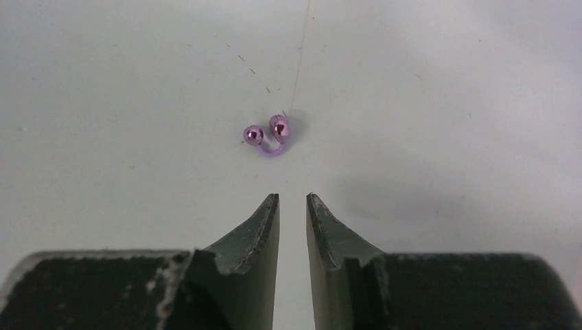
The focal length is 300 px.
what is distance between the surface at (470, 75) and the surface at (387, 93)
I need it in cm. About 10.0 centimetres.
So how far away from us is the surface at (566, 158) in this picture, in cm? 33.5 centimetres or so.
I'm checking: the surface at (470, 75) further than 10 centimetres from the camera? Yes
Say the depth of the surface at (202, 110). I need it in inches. 7.1 inches or so.
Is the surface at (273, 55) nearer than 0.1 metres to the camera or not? No
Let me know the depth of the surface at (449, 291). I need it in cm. 3.2 centimetres.
